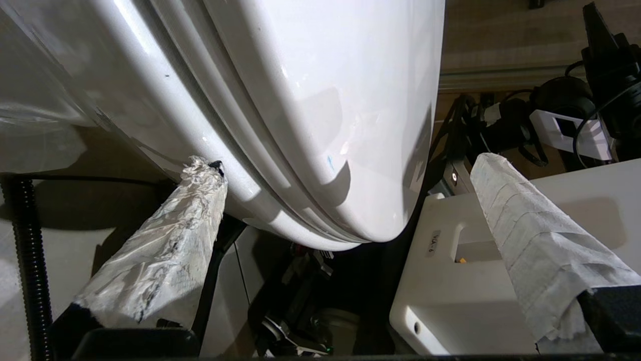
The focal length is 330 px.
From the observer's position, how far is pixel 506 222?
102 mm

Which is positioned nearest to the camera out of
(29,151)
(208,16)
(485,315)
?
(208,16)

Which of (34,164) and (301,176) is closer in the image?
(301,176)

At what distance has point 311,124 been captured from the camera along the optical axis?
126 mm

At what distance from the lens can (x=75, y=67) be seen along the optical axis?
0.386ft

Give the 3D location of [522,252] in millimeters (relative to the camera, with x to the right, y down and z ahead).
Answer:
(58, 19, 93)

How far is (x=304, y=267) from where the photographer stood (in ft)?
1.836

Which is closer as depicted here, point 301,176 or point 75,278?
point 301,176

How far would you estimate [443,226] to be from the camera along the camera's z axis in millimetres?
371

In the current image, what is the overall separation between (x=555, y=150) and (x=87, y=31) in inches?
26.14

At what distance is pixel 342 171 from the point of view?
6.13 inches

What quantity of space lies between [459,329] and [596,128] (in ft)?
1.343

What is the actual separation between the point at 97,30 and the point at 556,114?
0.620 metres

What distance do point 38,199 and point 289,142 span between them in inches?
19.43

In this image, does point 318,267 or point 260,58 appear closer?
point 260,58

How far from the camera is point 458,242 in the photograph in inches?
14.18

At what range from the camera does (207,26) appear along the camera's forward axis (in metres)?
0.100

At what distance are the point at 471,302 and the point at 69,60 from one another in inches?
12.68

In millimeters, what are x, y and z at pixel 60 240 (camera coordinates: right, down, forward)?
(-380, 79, 470)

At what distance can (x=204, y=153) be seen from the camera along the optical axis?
13.2 centimetres

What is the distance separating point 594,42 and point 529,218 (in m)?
0.548

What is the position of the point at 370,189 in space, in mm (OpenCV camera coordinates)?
(30, 2, 194)

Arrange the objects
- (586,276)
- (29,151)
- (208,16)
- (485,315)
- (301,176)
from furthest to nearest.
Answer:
1. (29,151)
2. (485,315)
3. (301,176)
4. (208,16)
5. (586,276)
